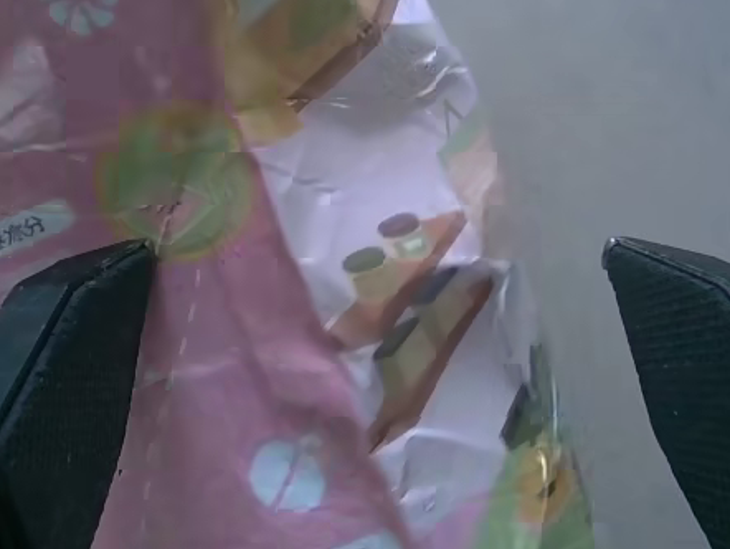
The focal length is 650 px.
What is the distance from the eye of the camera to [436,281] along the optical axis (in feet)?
0.33

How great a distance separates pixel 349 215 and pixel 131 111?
0.04 metres

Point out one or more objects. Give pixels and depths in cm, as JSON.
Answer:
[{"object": "packet", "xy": [283, 166], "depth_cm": 9.7}]

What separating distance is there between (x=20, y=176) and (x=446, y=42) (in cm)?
7.1

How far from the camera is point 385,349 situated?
0.10 metres

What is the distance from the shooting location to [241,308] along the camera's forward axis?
0.10m

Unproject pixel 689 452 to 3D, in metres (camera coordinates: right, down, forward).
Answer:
(0.041, 0.022, 0.085)

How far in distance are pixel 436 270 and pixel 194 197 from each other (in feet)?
0.12

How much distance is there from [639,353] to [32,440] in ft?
0.27

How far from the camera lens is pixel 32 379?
6.3 centimetres

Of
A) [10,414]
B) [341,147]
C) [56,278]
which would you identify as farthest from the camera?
[341,147]

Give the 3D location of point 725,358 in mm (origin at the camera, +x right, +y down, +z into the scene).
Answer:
(41, 9, 76)

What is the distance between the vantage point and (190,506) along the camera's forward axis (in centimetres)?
9.7

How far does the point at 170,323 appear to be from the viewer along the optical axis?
0.322ft

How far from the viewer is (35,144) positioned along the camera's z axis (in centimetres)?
9.2

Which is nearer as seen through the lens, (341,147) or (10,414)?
(10,414)

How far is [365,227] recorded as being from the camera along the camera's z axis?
0.10m
